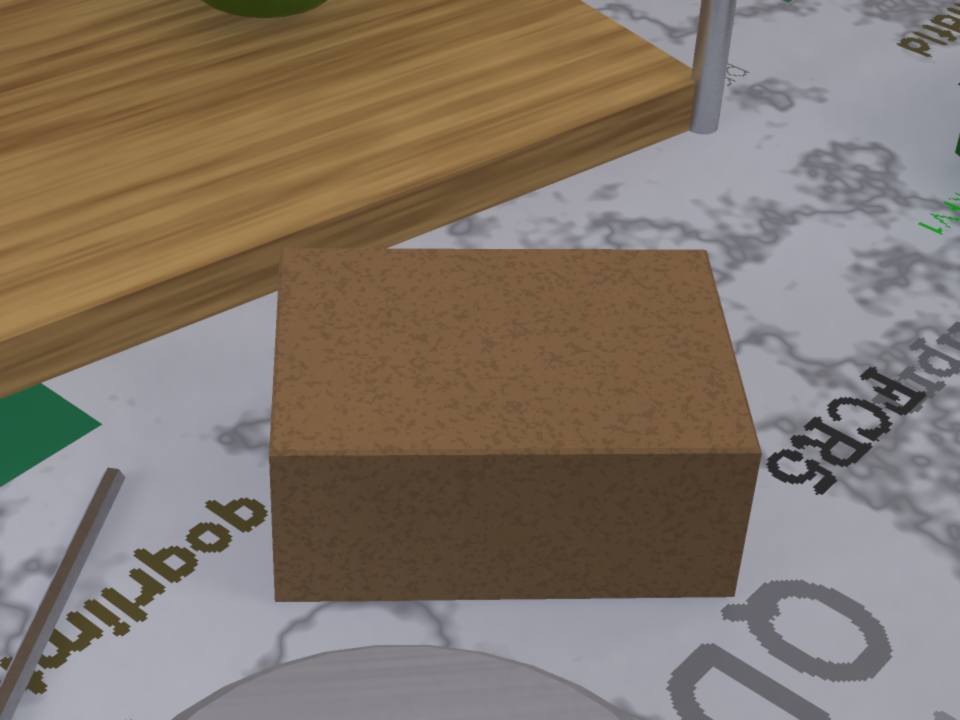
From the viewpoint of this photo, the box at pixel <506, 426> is 0.347 meters away.
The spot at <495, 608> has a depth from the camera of 0.366 meters.
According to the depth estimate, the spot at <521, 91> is 0.501 meters from the camera.
